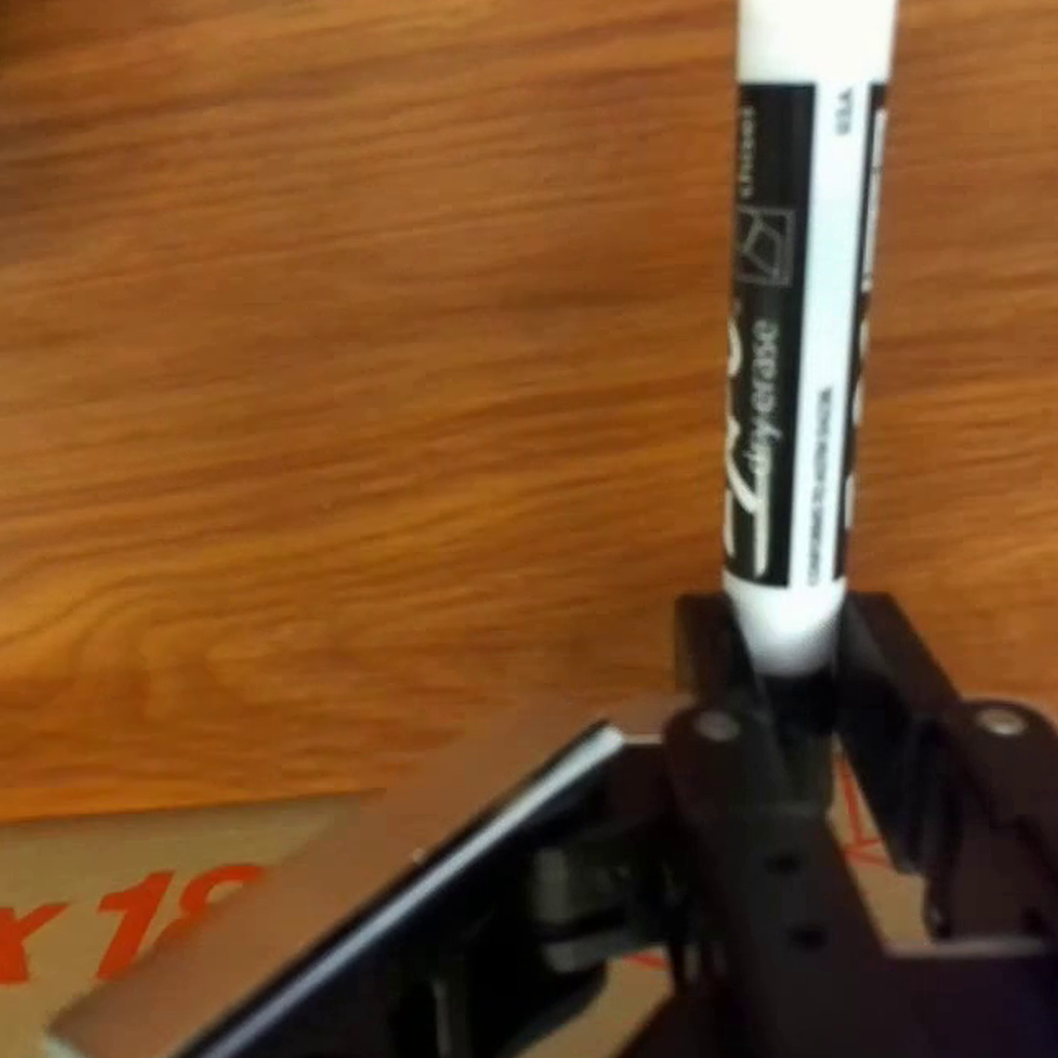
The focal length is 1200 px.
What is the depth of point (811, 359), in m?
0.139
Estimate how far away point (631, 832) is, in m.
0.116
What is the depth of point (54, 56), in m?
0.210
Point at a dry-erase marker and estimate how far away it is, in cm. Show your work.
Position in the image: (806, 318)
Endpoints: (734, 311), (865, 314)
Apparent size = √((865 - 734)² + (314 - 311)²) = 131 px
True size ≈ 1.5 cm
Depth = focal length × true size / apparent size = 1200 × 1.5 / 131 = 13.7 cm
